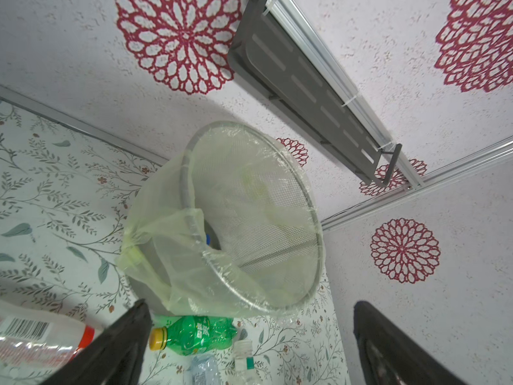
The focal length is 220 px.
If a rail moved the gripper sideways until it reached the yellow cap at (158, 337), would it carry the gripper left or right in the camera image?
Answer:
left
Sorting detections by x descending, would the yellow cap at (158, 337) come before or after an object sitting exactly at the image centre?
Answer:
after
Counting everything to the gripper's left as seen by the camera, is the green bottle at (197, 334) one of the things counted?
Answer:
yes
